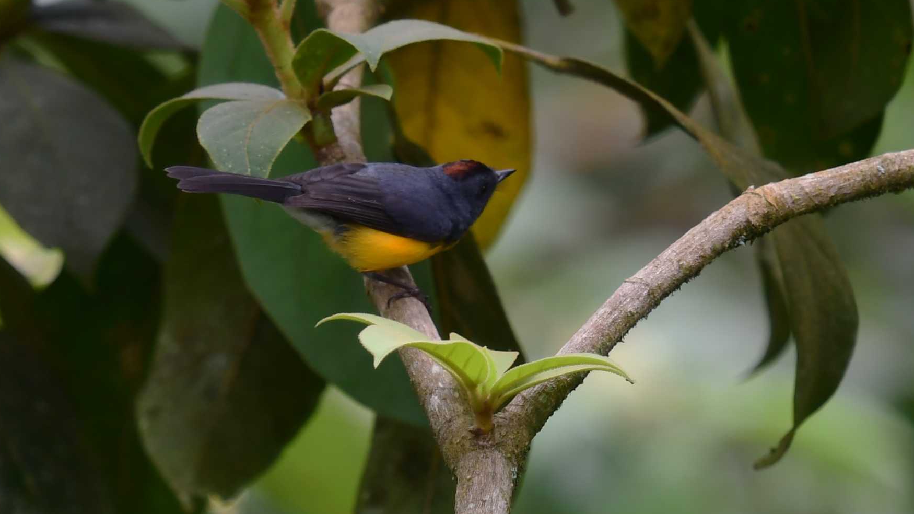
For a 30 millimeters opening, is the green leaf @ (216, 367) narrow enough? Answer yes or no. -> No.
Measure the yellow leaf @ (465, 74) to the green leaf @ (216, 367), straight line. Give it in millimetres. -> Around 159 millimeters.
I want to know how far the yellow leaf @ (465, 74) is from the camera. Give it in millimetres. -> Around 722 millimeters.
